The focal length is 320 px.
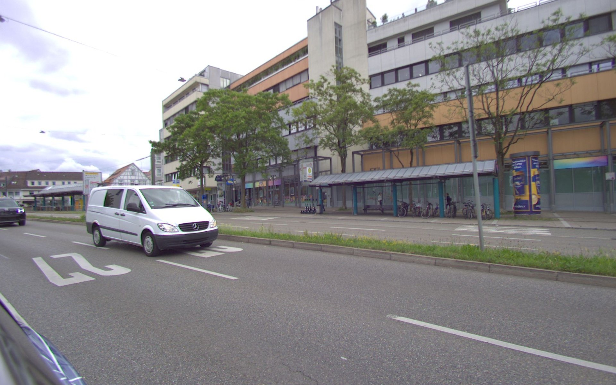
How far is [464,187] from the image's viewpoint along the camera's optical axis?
30339 millimetres

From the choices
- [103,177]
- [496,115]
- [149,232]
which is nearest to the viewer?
[149,232]

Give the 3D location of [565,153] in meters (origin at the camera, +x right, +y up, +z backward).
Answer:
(21.35, 3.03, -26.02)

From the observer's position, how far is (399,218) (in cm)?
2316

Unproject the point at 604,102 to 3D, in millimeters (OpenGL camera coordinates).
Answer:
(23507, 6765, -24946)

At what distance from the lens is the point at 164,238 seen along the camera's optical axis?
866 cm

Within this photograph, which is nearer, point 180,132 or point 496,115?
point 496,115

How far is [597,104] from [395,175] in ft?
57.6

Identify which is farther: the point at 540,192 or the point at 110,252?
the point at 540,192

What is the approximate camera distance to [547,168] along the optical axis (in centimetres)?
2676

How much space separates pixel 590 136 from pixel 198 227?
3043 cm

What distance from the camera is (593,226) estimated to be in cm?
1612

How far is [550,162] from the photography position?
2637 cm

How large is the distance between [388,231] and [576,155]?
2148 centimetres

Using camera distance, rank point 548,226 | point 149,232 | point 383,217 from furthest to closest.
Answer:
point 383,217, point 548,226, point 149,232

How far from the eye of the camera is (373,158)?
35312 mm

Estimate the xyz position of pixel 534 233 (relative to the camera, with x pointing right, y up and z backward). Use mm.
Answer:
(10572, -1853, -14671)

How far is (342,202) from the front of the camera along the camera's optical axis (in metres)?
37.6

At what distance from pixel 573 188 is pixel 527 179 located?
956cm

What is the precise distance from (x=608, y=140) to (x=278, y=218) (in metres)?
26.3

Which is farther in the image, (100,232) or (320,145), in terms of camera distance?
(320,145)

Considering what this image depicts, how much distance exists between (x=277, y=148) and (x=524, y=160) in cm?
2102

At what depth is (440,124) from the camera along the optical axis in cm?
3151
